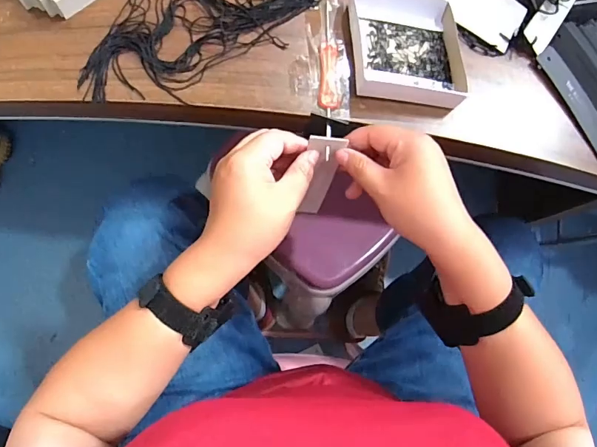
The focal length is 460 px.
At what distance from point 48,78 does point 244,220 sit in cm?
22.6

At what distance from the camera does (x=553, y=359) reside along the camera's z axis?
0.318 m

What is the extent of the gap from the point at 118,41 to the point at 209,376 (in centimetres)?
35.7

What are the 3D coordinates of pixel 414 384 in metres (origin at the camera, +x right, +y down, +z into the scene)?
(0.147, 0.186, 0.511)

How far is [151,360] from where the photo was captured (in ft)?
1.058

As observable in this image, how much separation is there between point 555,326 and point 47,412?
1.333 meters

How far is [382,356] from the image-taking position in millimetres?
561

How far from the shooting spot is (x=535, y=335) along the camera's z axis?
0.323 metres

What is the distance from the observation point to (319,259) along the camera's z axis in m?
0.633

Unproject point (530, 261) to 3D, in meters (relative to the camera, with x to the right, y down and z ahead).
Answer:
(0.669, 0.094, 1.173)

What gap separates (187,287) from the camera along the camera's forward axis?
332 millimetres

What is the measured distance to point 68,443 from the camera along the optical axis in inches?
10.52

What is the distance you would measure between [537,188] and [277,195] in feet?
3.406

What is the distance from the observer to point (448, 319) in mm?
375

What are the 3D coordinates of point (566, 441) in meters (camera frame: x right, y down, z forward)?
(0.231, 0.164, 0.294)

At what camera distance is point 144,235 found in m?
0.468
